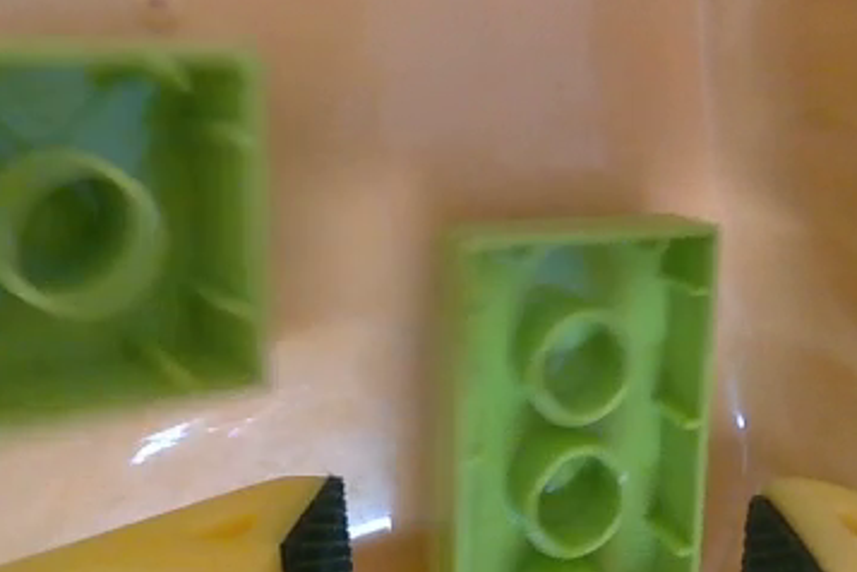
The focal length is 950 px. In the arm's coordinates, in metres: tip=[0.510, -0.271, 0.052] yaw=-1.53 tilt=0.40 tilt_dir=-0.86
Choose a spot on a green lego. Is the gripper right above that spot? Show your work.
Green lego: pixel (56, 205)
Where the gripper would land: (495, 435)
Gap right in the picture: about -0.046 m
Gap up in the picture: about 0.030 m
Picture right, in the arm's axes = (cos(yaw), sin(yaw)) = (cos(-1.53), sin(-1.53)) = (0.041, -0.999)
Picture up, in the arm's axes = (-sin(yaw), cos(yaw)) = (0.999, 0.041)
Move = gap right * picture right + gap up * picture up = -0.046 * (0.041, -0.999) + 0.030 * (0.999, 0.041) = (0.028, 0.047) m
New position = tip + move = (0.510, -0.271) + (0.028, 0.047) = (0.538, -0.224) m
Length of the move = sqrt(0.028^2 + 0.047^2) = 0.055 m
Lined up (within 0.02 m)? 0.055 >= 0.02, so no
